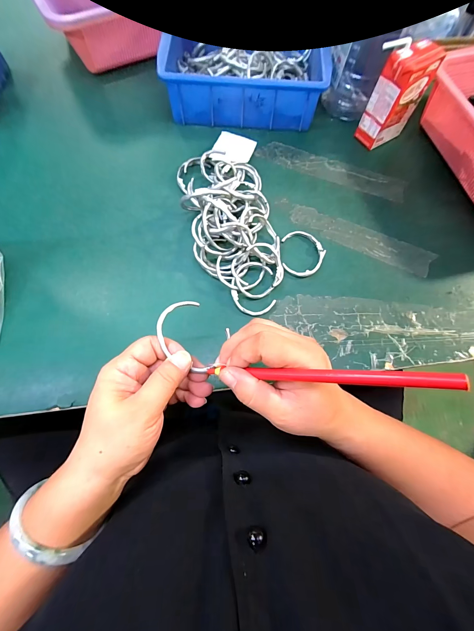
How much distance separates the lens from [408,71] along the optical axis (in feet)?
1.068

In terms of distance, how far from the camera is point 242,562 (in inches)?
5.54

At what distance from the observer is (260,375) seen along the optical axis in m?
0.197

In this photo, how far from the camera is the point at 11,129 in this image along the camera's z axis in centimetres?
42.0

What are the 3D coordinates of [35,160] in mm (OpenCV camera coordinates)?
(-303, -233, 398)

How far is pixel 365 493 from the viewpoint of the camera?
0.182 metres

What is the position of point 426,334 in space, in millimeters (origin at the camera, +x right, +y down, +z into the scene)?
(233, 24, 326)

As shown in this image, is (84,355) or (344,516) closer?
(344,516)

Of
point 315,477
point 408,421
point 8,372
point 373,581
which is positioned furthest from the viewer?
point 408,421

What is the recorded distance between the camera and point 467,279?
35.2 cm

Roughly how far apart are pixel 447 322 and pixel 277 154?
34.1 centimetres

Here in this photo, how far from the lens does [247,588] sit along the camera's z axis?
0.434 ft

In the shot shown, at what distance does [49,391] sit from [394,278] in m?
0.440

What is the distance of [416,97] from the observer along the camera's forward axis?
14.64 inches

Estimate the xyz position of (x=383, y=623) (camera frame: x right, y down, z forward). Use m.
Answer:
(0.068, 0.144, 0.124)

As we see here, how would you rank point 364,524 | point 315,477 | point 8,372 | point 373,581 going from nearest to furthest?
point 373,581 → point 364,524 → point 315,477 → point 8,372

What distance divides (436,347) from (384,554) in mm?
256

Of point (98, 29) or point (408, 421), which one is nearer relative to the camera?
point (98, 29)

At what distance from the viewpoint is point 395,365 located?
0.316 meters

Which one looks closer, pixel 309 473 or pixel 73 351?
pixel 309 473

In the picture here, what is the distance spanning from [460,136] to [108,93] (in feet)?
1.813

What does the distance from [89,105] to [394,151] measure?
50.3 centimetres

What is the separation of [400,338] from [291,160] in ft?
1.012
